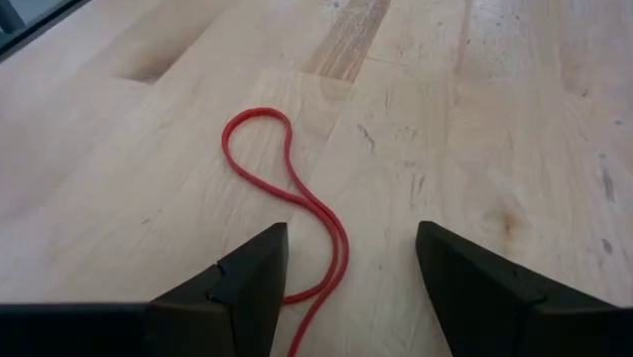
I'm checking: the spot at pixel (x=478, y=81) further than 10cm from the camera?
Yes.
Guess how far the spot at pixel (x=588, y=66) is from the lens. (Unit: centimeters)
14.0cm.
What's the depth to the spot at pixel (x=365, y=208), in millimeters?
109mm.
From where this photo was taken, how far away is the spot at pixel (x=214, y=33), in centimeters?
15.8cm.
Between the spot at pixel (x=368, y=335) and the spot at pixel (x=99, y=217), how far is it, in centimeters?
9.3cm.
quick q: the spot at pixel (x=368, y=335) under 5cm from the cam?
No.
